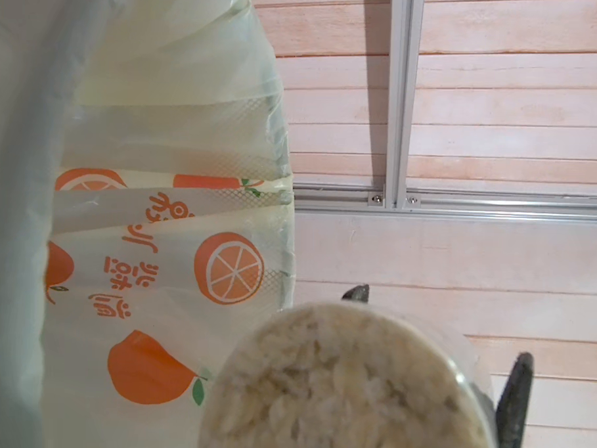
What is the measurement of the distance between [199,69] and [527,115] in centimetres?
47.9

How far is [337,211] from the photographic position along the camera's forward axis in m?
0.776

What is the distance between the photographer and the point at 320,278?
74.5 cm

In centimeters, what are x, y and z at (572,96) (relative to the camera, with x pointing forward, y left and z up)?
(52.6, -34.4, 14.9)

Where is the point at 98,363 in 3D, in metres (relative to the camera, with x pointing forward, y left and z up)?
(0.309, 0.132, -0.089)

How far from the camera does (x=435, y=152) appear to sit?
65.6cm

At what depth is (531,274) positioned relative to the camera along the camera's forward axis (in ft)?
2.246

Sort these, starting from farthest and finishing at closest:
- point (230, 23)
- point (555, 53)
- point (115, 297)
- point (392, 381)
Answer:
point (555, 53)
point (115, 297)
point (230, 23)
point (392, 381)

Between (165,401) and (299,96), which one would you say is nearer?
(165,401)

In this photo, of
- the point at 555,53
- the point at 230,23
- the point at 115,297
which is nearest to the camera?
the point at 230,23

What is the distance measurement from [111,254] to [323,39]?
324mm

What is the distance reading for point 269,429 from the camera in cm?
7.8

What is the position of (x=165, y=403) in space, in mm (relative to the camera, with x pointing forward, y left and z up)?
(299, 87, -113)

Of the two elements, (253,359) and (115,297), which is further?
(115,297)

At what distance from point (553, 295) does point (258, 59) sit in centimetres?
63.0

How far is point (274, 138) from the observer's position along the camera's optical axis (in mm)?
307

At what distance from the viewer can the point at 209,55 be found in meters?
0.238

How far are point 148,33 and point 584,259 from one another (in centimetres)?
73.1

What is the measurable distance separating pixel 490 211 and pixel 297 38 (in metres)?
0.420

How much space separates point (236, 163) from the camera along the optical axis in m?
0.311

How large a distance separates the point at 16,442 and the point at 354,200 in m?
0.685

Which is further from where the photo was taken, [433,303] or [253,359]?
[433,303]

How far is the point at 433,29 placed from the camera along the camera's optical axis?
1.565 feet
